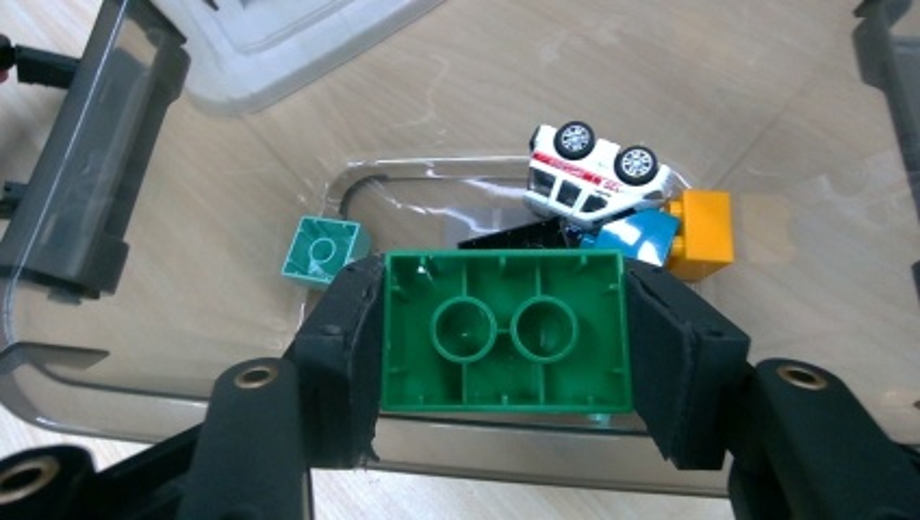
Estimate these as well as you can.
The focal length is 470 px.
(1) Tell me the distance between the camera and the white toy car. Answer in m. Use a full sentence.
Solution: From the viewpoint of this photo, the white toy car is 0.201 m away.
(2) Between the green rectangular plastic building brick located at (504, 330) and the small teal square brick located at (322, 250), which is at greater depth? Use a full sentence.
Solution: Comparing the small teal square brick located at (322, 250) and the green rectangular plastic building brick located at (504, 330), the more distant object is the small teal square brick.
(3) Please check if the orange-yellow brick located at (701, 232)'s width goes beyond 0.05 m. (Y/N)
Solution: N.
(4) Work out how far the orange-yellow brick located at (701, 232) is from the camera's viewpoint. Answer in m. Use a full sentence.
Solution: From where the picture was taken, the orange-yellow brick located at (701, 232) is about 0.195 m away.
